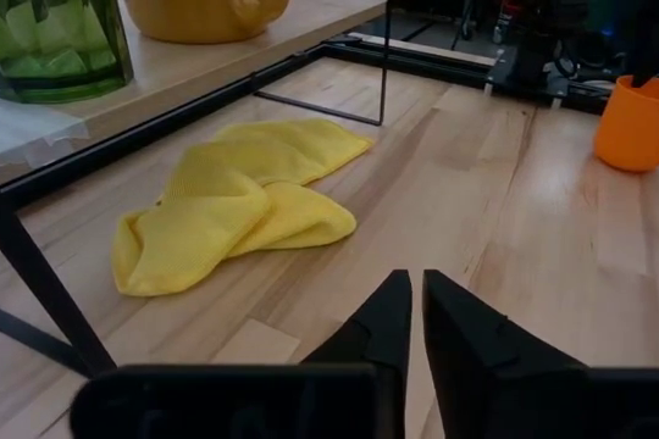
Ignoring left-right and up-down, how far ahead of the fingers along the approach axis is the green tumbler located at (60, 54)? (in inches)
3.9 in
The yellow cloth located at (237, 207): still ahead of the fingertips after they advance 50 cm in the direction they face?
nope
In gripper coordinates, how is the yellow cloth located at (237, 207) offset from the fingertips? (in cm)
left 12.2 cm; down 3.5 cm; forward 18.8 cm
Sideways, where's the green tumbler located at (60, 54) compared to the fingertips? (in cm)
left 16.1 cm
